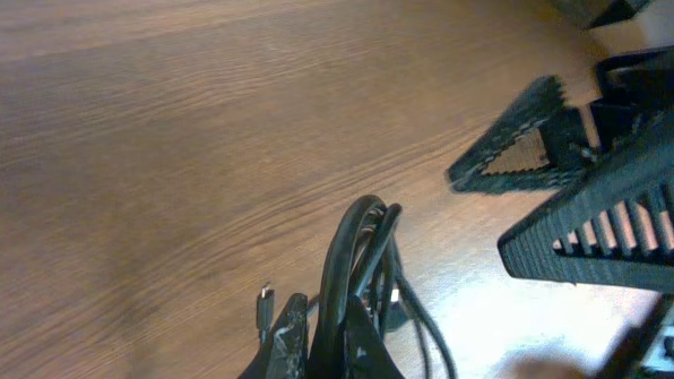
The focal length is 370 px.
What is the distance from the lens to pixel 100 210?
0.32 meters

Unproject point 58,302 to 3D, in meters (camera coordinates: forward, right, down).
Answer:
(0.278, -0.215, 0.087)

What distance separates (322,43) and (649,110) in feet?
1.35

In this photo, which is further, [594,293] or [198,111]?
[594,293]

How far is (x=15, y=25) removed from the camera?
1.168 feet

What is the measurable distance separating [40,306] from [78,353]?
0.05 meters

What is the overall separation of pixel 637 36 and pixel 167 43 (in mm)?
868

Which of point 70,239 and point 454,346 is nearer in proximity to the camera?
point 70,239

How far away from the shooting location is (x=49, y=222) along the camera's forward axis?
0.30 meters

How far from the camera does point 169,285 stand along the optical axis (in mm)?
309

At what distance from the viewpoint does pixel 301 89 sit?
445 mm

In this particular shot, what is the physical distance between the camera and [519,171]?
0.692ft

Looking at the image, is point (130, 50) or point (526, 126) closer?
point (526, 126)

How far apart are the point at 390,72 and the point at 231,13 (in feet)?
0.73

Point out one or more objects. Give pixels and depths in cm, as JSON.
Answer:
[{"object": "small plug", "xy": [265, 303], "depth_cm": 32.9}]

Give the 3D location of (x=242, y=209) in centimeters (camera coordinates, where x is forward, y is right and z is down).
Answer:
(35.9, -9.3, 2.0)

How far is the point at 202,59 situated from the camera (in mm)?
415

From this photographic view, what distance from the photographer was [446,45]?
1.910 ft
